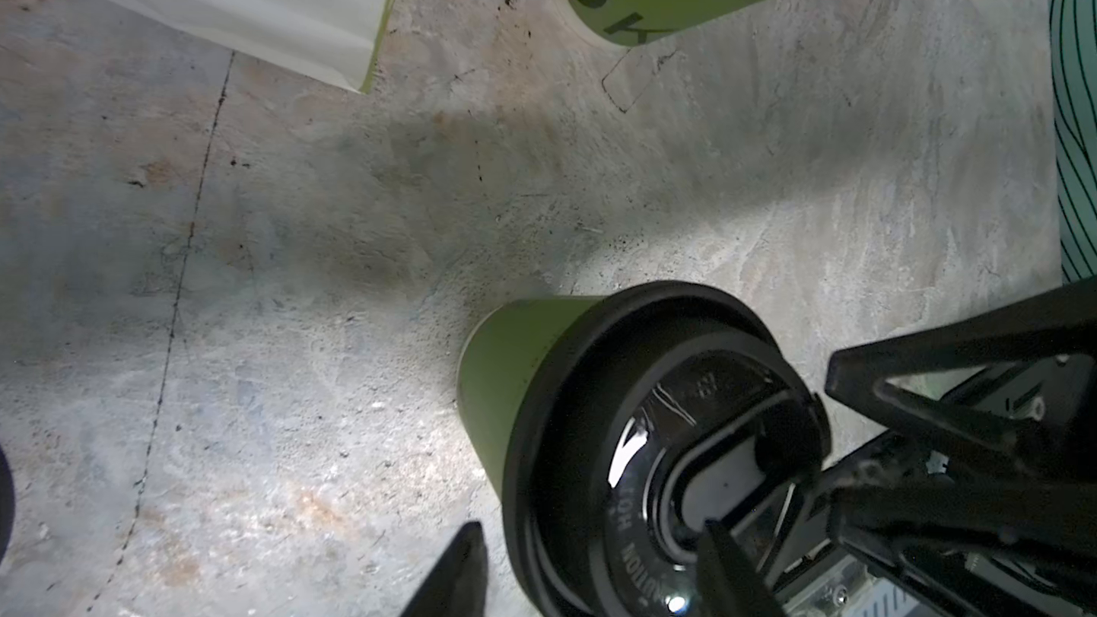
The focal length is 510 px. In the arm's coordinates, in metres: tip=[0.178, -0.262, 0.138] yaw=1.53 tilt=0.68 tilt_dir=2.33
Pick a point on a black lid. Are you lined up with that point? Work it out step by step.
Black lid: pixel (662, 464)
Where the gripper would land if it went straight down: (563, 510)
Gap right in the image ≈ 0.022 m
Gap up in the image ≈ 0.007 m
Image right, in the arm's axes = (cos(yaw), sin(yaw)) = (cos(1.53), sin(1.53)) = (0.041, 0.999)
Image up, in the arm's axes = (-sin(yaw), cos(yaw)) = (-0.999, 0.041)
Move = gap right * image right + gap up * image up = 0.022 * (0.041, 0.999) + 0.007 * (-0.999, 0.041) = (-0.006, 0.022) m
Target = tip + move = (0.178, -0.262) + (-0.006, 0.022) = (0.172, -0.240) m
Distance to move = sqrt((-0.006)^2 + 0.022^2) = 0.023 m
Lined up (within 0.02 m)? 0.023 >= 0.02, so no
